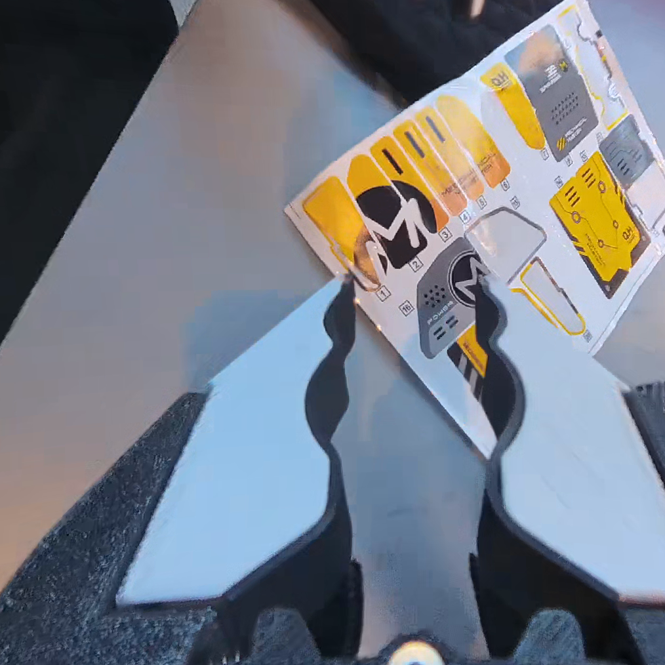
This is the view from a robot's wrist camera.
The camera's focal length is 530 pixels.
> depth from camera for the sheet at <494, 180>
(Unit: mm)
Its depth is about 202 mm.
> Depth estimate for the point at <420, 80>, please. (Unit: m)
That's 0.207 m.
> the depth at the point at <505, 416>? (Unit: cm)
The camera is 10.0 cm from the point at <505, 416>.
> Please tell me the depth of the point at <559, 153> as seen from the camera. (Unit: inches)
It's 8.7 in away.
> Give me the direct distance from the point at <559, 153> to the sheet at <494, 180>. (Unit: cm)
Roughly 4.6 cm.
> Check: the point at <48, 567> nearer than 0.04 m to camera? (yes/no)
no
